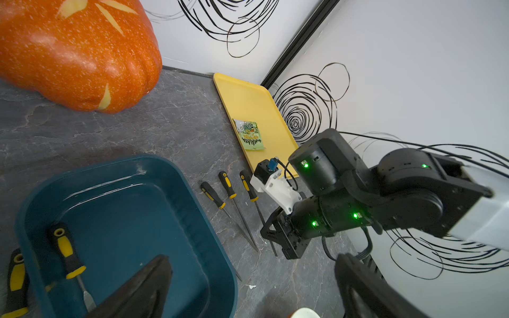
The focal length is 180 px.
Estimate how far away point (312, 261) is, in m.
0.447
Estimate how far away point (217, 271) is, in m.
0.270
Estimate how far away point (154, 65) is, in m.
0.307
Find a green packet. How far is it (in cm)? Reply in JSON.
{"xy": [248, 131], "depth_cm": 53.2}
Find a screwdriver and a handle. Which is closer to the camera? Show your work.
Screwdriver: at (59, 233), depth ~ 20.9 cm
Handle: at (205, 187), depth ~ 35.0 cm
Compare the depths: 20.9 < 35.0
Closer to the camera: screwdriver
